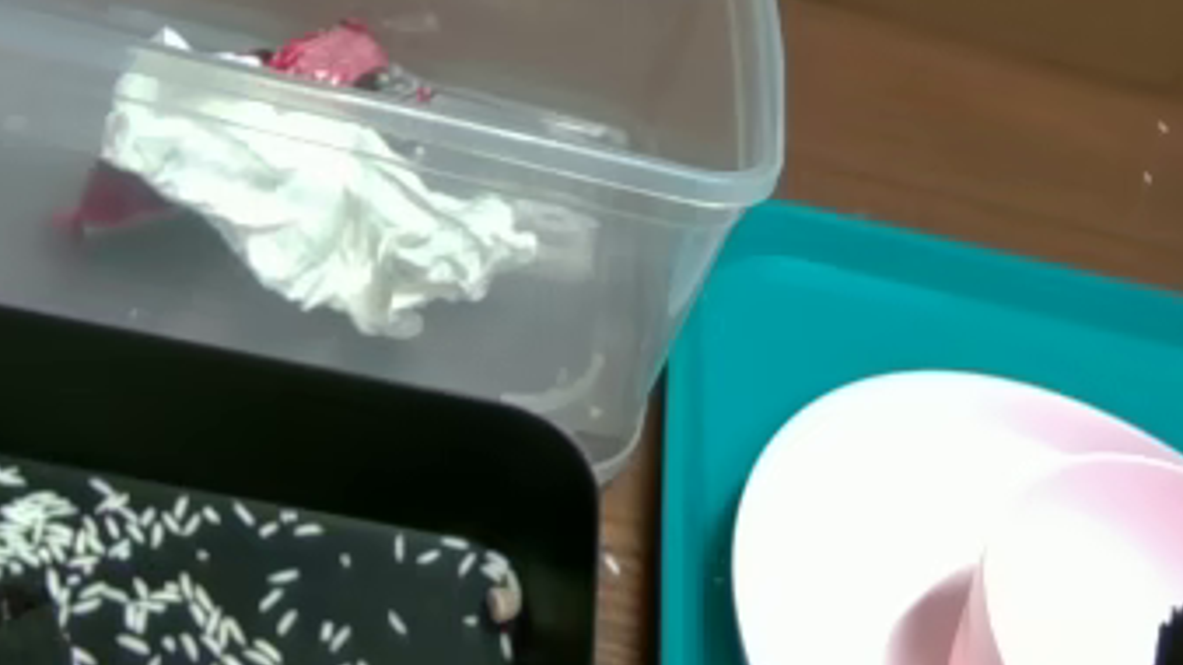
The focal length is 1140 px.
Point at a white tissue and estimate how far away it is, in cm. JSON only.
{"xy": [376, 246], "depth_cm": 27.2}
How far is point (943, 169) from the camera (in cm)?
50.5
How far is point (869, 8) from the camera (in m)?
0.616
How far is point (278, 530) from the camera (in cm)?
27.3
